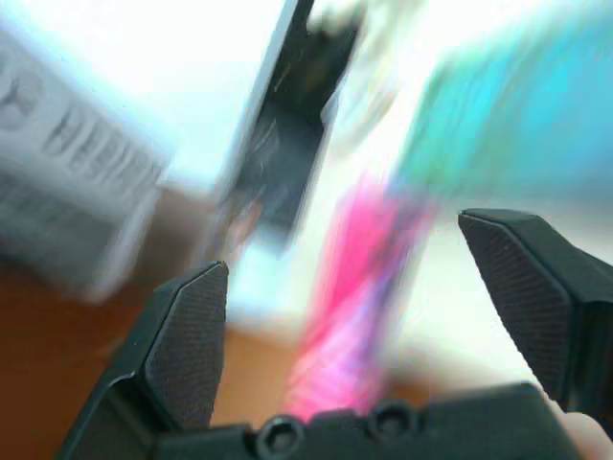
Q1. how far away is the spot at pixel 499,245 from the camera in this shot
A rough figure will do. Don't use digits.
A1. Eighty-seven millimetres.

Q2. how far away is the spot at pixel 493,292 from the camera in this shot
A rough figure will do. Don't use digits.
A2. Ninety-five millimetres.

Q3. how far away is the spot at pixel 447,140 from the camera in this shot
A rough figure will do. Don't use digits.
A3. Three hundred ninety-seven millimetres.

